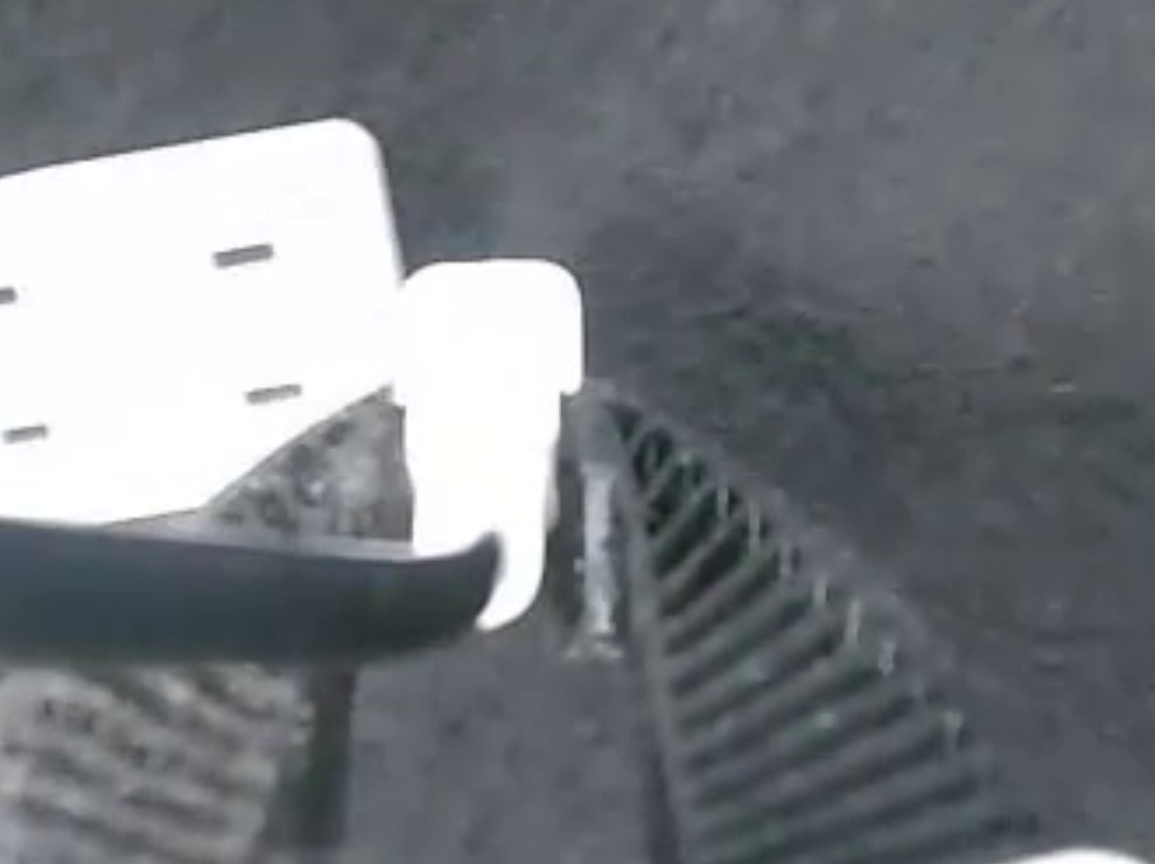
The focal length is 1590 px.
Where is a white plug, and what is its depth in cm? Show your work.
Location: (488, 330)
Opposite edges: (407, 444), (558, 444)
Span in the image = 558 - 407 = 151 px
Real span ≈ 1.2 cm
Distance from the camera = focal length * real span / span in the image = 1590 * 1.2 / 151 = 12.6 cm
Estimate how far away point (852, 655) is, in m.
0.096
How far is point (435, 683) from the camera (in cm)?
15.6
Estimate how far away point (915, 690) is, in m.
0.093
